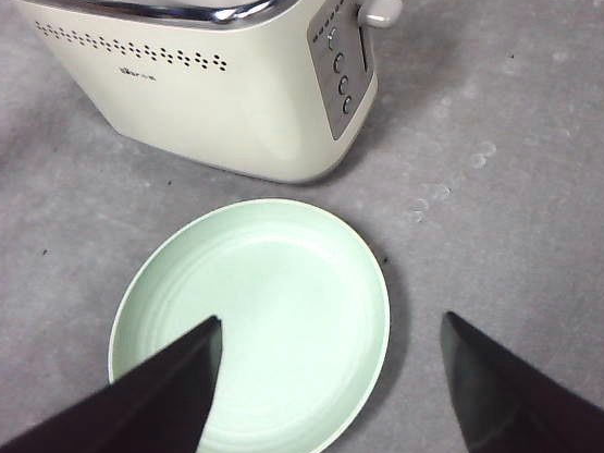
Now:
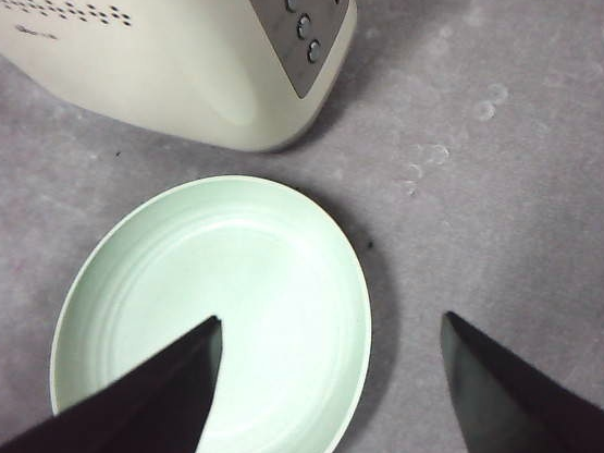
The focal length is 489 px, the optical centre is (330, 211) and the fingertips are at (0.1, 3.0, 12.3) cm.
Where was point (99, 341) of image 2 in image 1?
[150, 332]
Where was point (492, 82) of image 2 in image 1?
[483, 140]
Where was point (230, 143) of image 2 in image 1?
[271, 174]
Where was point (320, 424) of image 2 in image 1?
[341, 401]
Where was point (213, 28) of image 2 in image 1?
[284, 77]
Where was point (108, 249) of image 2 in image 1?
[162, 256]
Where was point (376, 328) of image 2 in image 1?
[391, 324]
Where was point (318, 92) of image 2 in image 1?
[347, 136]
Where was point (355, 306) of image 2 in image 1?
[374, 305]
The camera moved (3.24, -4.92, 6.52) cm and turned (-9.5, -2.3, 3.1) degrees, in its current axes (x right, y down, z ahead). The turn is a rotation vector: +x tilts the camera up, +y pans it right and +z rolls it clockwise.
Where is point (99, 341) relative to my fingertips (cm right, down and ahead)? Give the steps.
Match in image 1: (150, 332)
Lens distortion: small
Without the rotation = (150, 332) rotated by (9.5, 2.3, -3.1) degrees = (181, 256)
Parallax in y = 256 - 341 = -85 px
Pixels from centre = 256 - 211 = 45 px
Depth = (focal length · move down - pixels from centre · move ahead) / parallax = (489 · (-4.92) - 45 · 6.52) / (-85) = (-2405.88 - 293.4) / (-85) = -2699.28 / (-85) = 31.8 cm
Right of the camera = (x - centre x) · depth / focal length = (99 - 330) · 31.8 / 489 = -15.0 cm
Down from the camera = (y - centre y) · depth / focal length = (341 - 211) · 31.8 / 489 = 8.5 cm
From the fingertips = (right, down, depth) - fingertips = (-15.0, 8.5, 31.8) - (0.1, 3.0, 12.3) = (-15.1, 5.5, 19.5) cm
Between the fingers? no
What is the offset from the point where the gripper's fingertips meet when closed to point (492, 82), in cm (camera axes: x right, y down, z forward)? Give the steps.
Match in image 1: (483, 140)
Lens distortion: small
Without the rotation = (483, 140) rotated by (9.5, 2.3, -3.1) degrees = (505, 43)
Parallax in y = 43 - 82 = -39 px
Pixels from centre = 43 - 211 = -168 px
Depth = (focal length · move down - pixels from centre · move ahead) / parallax = (489 · (-4.92) - (-168) · 6.52) / (-39) = (-2405.88 - (-1095.36)) / (-39) = -1310.52 / (-39) = 33.6 cm
Right of the camera = (x - centre x) · depth / focal length = (492 - 330) · 33.6 / 489 = 11.1 cm
Down from the camera = (y - centre y) · depth / focal length = (82 - 211) · 33.6 / 489 = -8.9 cm
From the fingertips = (right, down, depth) - fingertips = (11.1, -8.9, 33.6) - (0.1, 3.0, 12.3) = (11.0, -11.9, 21.3) cm
Between the fingers? no
